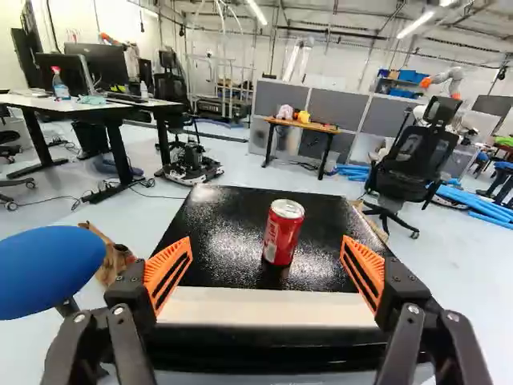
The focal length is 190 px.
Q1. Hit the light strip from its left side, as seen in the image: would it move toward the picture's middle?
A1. no

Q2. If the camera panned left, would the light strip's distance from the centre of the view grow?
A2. yes

